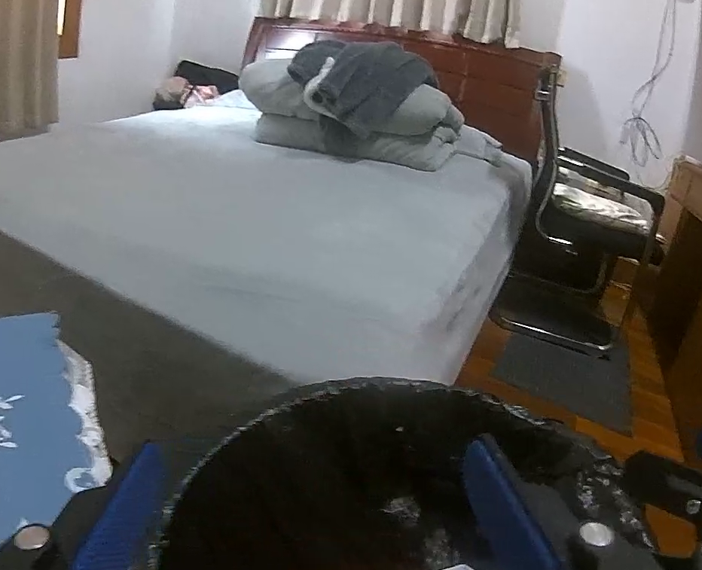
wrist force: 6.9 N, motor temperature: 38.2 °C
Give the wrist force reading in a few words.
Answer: Wrist force is 6.9 N
What's the camera depth reading for the spot at column 389, row 430? In cm, please. Reply in plain English.
Answer: The depth of the spot at column 389, row 430 is 35.6 cm.
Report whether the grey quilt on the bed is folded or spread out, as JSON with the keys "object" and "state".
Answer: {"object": "grey quilt", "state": "folded"}
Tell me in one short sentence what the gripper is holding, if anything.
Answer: The gripper isn't holding anything that can be seen.
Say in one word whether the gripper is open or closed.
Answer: Open
